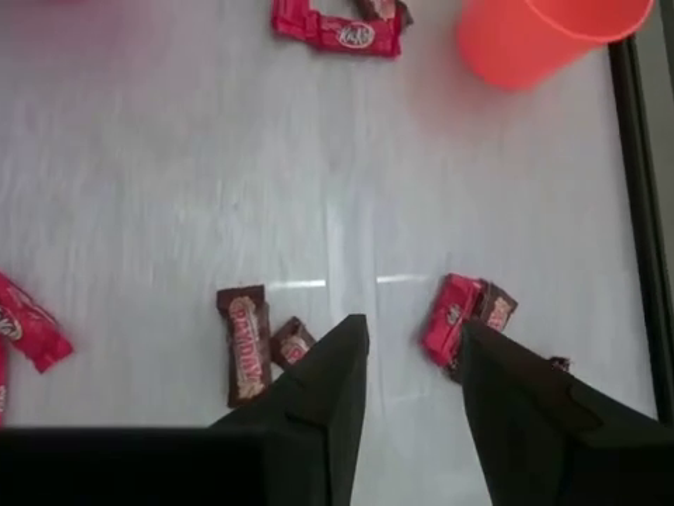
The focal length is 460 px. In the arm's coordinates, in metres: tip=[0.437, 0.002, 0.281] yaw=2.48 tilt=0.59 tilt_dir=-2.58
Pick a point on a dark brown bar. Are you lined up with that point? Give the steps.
Dark brown bar: pixel (245, 343)
Going straight down, the gripper lands at: (311, 338)
Gap right in the image ≈ -0.053 m
Gap up in the image ≈ -0.004 m
Image right, in the arm's axes = (cos(yaw), sin(yaw)) = (cos(2.48), sin(2.48)) = (-0.789, 0.614)
Image up, in the arm's axes = (-sin(yaw), cos(yaw)) = (-0.614, -0.789)
Move = gap right × image right + gap up × image up = -0.053 × (-0.789, 0.614) + (-0.004) × (-0.614, -0.789) = (0.044, -0.029) m
Target = tip + move = (0.437, 0.002) + (0.044, -0.029) = (0.481, -0.027) m
Length of the move = √(0.044² + (-0.029)²) = 0.053 m
Lined up (within 0.02 m)? 0.053 ≥ 0.02, so no
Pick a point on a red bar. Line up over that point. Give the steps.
Red bar: pixel (451, 318)
Going straight down, the gripper lands at: (311, 338)
Gap right in the image ≈ 0.120 m
Gap up in the image ≈ 0.019 m
Image right, in the arm's axes = (cos(yaw), sin(yaw)) = (cos(2.48), sin(2.48)) = (-0.789, 0.614)
Image up, in the arm's axes = (-sin(yaw), cos(yaw)) = (-0.614, -0.789)
Move = gap right × image right + gap up × image up = 0.120 × (-0.789, 0.614) + 0.019 × (-0.614, -0.789) = (-0.106, 0.059) m
Target = tip + move = (0.437, 0.002) + (-0.106, 0.059) = (0.331, 0.061) m
Length of the move = √((-0.106)² + 0.059²) = 0.121 m
Lined up already (within 0.02 m)? 0.121 ≥ 0.02, so no
